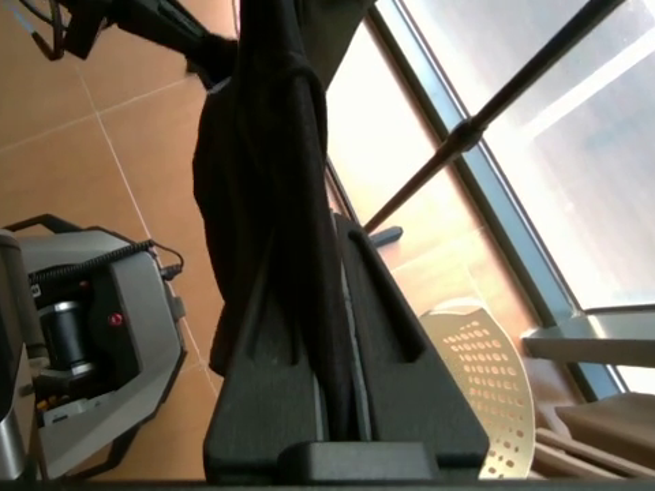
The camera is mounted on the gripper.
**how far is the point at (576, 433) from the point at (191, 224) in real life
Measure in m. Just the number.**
1.20

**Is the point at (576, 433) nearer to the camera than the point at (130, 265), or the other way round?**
point at (130, 265)

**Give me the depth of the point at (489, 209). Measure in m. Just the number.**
1.40

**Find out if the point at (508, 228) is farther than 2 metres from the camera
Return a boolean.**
false

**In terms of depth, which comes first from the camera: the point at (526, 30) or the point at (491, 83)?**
point at (526, 30)

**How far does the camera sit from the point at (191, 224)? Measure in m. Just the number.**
1.27

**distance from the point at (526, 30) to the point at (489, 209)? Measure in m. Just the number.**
0.50

